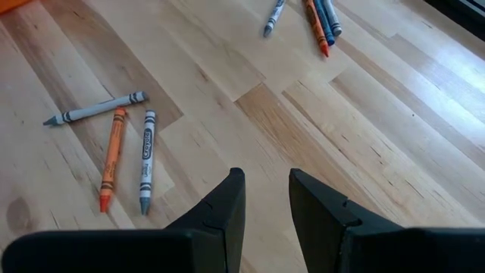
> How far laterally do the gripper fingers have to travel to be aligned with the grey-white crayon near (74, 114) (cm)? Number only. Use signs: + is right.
-16.8
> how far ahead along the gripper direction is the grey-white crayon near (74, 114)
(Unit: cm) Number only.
11.7
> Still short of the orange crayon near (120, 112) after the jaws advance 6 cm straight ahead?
yes
